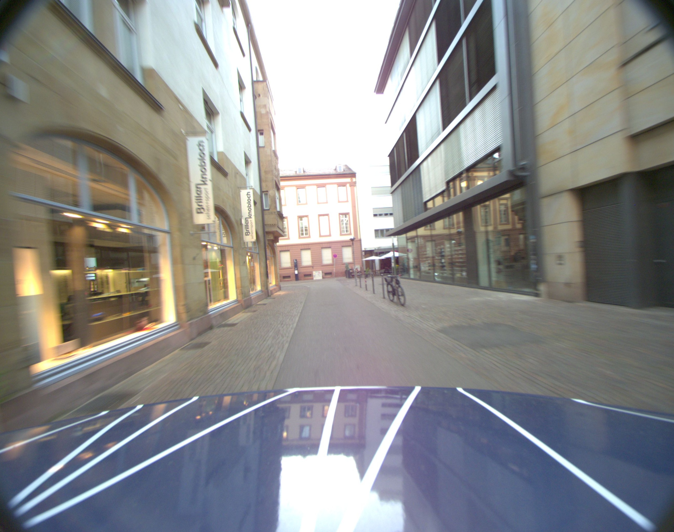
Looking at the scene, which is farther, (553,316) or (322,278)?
(322,278)

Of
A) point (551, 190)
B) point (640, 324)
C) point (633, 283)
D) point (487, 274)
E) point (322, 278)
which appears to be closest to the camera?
point (640, 324)

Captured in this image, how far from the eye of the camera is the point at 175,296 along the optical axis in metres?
5.26

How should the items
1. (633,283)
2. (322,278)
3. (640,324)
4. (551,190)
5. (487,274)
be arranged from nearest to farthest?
1. (640,324)
2. (633,283)
3. (551,190)
4. (487,274)
5. (322,278)

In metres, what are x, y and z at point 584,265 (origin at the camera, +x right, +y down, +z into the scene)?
(6.66, -0.09, 6.39)

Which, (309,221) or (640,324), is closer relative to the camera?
(640,324)

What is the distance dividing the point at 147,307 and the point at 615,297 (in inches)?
430

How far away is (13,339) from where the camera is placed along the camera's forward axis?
2431mm

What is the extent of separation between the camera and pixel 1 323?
233 centimetres

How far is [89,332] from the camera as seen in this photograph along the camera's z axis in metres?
3.68

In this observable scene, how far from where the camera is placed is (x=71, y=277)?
3487mm

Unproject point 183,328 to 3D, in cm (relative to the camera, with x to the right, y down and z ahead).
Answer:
(-347, 134, 530)

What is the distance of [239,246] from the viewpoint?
9.41 meters

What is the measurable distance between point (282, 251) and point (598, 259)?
1128 inches

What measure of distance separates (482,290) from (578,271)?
153 inches

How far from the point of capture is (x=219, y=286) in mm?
9104

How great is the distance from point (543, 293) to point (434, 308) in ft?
10.5

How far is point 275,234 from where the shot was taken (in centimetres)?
1495

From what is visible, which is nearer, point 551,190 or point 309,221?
point 551,190

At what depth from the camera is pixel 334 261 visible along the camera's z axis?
31.1 m

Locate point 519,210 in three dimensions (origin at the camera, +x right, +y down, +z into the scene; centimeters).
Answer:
(600, -192, 785)

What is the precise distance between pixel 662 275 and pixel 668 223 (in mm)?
1138

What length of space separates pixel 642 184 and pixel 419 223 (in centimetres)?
936
